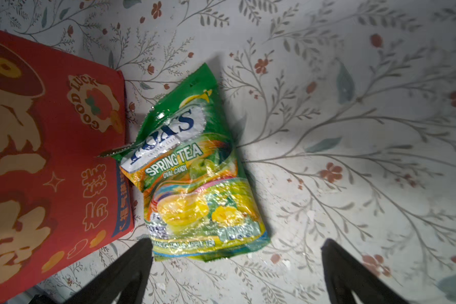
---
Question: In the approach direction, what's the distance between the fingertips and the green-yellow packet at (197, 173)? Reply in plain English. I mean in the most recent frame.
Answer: 0.068m ahead.

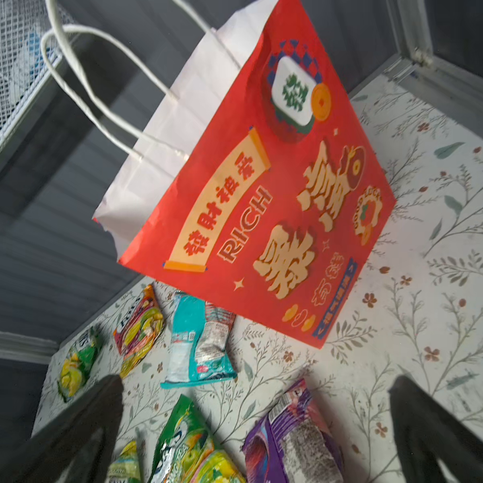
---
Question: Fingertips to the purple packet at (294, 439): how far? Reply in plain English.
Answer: I estimate 0.232m.

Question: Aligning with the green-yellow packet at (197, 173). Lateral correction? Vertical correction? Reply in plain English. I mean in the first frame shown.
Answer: 0.038m left and 0.001m up to line up with the green-yellow packet at (197, 173).

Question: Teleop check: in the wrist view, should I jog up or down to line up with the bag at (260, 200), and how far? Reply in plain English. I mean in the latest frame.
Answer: That's 0.018m up, gripper frame.

